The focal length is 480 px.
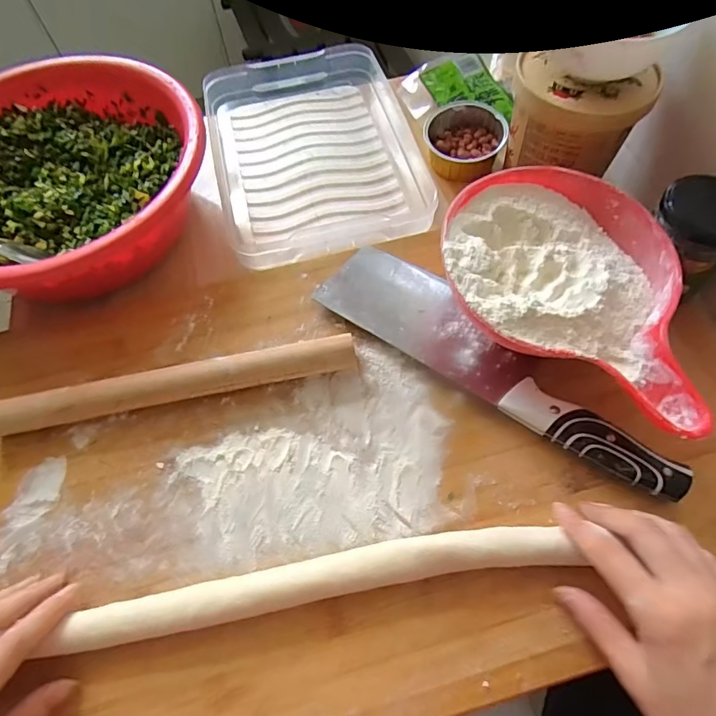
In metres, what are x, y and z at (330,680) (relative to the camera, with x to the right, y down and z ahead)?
(-0.016, 0.189, 0.282)

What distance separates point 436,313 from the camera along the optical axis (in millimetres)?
390

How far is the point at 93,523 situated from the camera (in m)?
0.328

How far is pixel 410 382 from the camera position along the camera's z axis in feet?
1.207

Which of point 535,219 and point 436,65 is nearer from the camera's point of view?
point 535,219

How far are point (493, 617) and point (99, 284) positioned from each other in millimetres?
398

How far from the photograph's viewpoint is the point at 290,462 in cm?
34.1

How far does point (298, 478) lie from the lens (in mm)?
336

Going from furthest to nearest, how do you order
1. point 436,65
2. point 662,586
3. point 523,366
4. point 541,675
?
1. point 436,65
2. point 523,366
3. point 541,675
4. point 662,586

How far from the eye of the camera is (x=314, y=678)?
0.929 ft

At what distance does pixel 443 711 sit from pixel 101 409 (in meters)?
0.292

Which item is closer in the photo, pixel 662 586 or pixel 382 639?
pixel 662 586

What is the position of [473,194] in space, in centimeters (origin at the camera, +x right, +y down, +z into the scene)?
(9.0, -12.7, 37.4)

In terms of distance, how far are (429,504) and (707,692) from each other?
0.535ft

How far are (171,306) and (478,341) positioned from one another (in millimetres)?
263

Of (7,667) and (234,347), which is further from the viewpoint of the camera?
(234,347)

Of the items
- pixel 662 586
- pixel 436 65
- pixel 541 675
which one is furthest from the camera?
pixel 436 65

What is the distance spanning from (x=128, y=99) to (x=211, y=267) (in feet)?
0.661

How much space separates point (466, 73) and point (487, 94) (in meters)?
0.036

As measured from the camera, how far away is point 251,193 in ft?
1.643

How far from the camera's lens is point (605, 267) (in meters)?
0.353

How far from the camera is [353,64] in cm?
57.2

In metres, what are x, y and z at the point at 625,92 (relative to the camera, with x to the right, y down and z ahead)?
(0.214, -0.212, 0.384)
